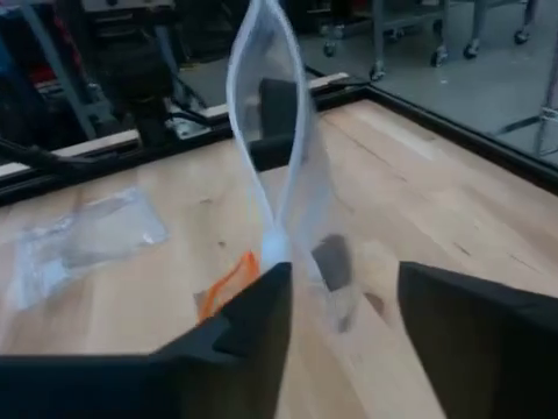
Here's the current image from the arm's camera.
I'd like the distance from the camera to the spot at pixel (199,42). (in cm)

23.9

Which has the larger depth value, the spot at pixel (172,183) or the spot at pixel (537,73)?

spot at pixel (537,73)

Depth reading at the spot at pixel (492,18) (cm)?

337.1

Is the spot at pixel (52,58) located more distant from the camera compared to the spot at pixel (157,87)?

yes

